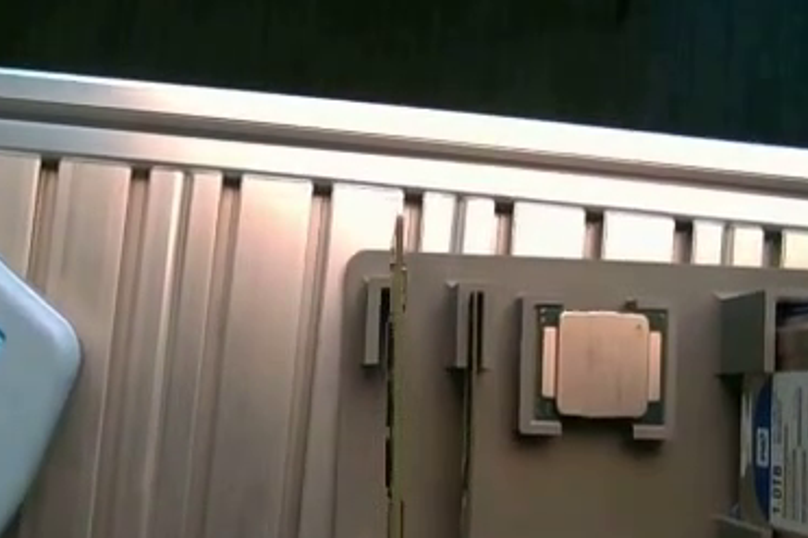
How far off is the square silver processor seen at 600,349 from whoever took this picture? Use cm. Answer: 34.9 cm.
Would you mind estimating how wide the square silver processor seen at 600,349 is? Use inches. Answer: 1.5 in.
